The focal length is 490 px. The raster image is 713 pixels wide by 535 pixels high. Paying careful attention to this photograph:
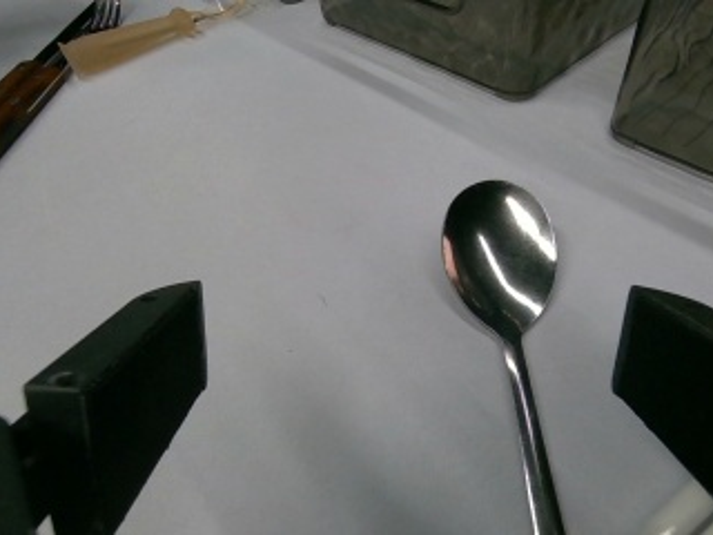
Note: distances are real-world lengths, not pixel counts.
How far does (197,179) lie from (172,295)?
144mm

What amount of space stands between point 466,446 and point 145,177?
0.591 ft

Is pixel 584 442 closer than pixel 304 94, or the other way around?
pixel 584 442

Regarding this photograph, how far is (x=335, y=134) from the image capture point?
0.720 feet

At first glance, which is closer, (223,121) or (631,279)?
(631,279)

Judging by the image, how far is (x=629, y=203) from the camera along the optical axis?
0.169 metres

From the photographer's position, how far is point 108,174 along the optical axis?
0.227m

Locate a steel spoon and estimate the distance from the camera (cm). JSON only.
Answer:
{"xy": [502, 253], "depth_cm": 15.0}

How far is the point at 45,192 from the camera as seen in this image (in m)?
0.226

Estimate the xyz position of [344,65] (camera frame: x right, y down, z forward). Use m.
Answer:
(-0.006, -0.107, 0.257)

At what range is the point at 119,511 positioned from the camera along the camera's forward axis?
0.065m

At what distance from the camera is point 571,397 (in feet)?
0.425

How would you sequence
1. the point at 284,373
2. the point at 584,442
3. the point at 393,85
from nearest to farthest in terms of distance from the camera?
the point at 584,442 → the point at 284,373 → the point at 393,85

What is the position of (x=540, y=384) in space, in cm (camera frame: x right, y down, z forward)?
(5.1, 3.2, 13.3)

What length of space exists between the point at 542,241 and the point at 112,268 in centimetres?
15.7

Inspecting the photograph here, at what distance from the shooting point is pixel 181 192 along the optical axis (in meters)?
0.210

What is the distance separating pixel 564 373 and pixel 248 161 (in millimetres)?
155

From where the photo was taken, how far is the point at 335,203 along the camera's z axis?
0.191 m
